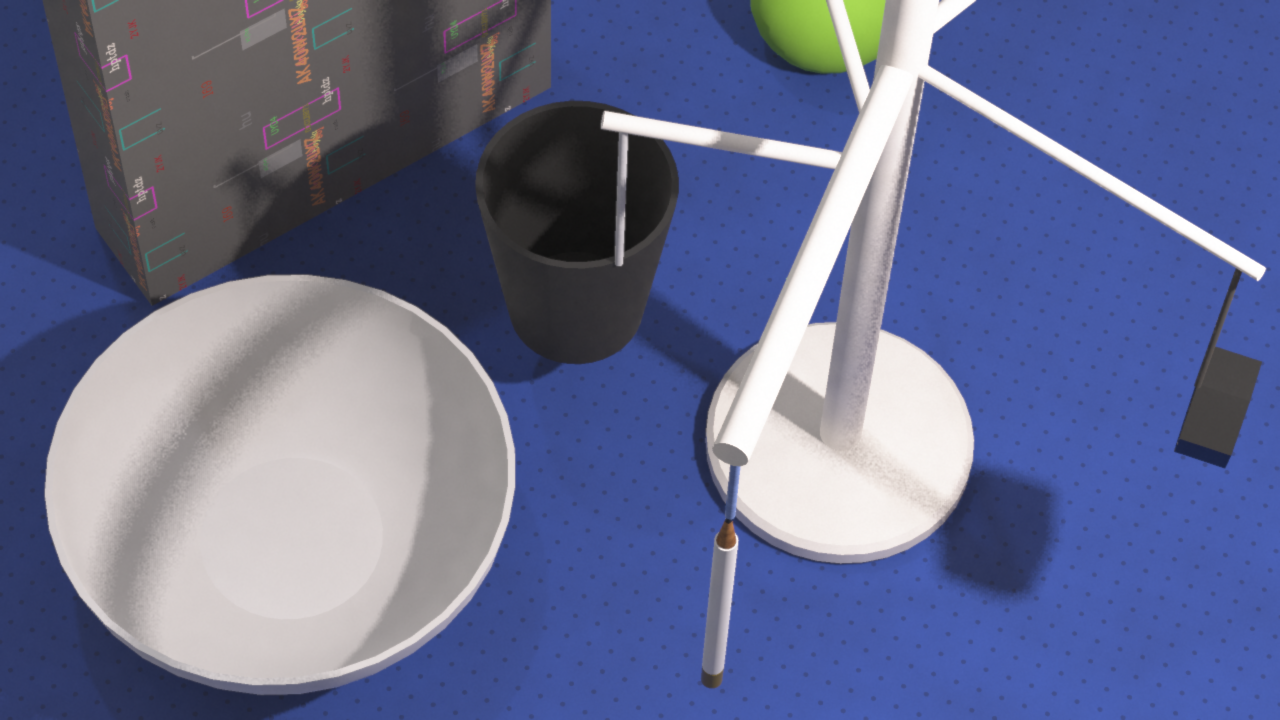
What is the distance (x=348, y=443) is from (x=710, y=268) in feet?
0.625

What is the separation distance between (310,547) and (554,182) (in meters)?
0.191

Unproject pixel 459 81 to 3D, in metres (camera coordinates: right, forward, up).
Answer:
(-0.084, 1.400, 0.129)

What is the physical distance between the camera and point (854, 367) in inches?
50.30

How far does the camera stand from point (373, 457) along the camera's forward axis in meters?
1.340

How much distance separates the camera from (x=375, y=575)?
131.2cm

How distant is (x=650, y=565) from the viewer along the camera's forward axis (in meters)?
1.323

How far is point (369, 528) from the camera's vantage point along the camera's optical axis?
4.344 feet

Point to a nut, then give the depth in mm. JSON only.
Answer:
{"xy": [1218, 408], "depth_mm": 1126}

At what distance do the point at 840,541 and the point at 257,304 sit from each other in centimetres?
27.6

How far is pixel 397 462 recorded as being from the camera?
133.7cm

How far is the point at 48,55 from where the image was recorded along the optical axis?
145.7 cm

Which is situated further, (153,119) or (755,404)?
(153,119)

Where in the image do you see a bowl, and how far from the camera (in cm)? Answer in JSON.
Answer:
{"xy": [280, 483], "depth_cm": 133.4}

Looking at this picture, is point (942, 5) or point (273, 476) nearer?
point (942, 5)

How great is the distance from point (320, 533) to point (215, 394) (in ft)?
0.260

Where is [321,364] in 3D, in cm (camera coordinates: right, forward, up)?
(-14.2, 134.4, -0.2)

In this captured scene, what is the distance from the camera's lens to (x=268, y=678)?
48.07 inches

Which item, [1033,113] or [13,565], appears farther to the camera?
[1033,113]
